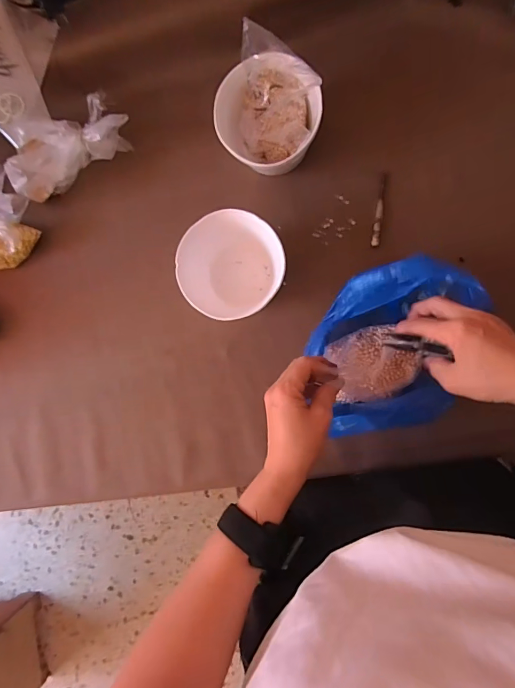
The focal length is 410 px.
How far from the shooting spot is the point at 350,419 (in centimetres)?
46.4

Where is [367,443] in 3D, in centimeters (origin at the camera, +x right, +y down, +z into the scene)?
(14.0, 12.7, 51.9)

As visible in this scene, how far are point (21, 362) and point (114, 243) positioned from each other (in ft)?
0.718

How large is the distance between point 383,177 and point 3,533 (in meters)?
1.589

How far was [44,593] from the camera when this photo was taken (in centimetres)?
131.4

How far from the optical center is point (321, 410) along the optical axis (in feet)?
1.198

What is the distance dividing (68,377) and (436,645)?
531 millimetres

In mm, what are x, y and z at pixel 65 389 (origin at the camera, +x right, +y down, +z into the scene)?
(-271, 65, 578)

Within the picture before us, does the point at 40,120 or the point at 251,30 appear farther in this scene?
the point at 40,120

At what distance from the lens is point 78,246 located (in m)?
0.587

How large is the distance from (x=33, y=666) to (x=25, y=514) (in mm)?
437

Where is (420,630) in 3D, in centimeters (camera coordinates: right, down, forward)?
(7.9, 13.8, 19.7)

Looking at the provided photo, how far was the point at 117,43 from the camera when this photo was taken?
0.506 metres

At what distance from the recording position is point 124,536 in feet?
4.192

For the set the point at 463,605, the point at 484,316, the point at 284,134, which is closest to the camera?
the point at 463,605

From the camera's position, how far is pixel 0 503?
1.928 feet

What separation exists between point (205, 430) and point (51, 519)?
1.092 metres

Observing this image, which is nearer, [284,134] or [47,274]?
[284,134]

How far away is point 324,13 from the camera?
1.645 ft

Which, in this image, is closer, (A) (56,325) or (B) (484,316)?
(B) (484,316)

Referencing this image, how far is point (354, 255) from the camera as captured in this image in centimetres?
53.9

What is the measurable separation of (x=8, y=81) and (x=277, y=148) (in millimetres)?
361

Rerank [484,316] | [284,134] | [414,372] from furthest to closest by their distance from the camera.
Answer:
1. [284,134]
2. [414,372]
3. [484,316]
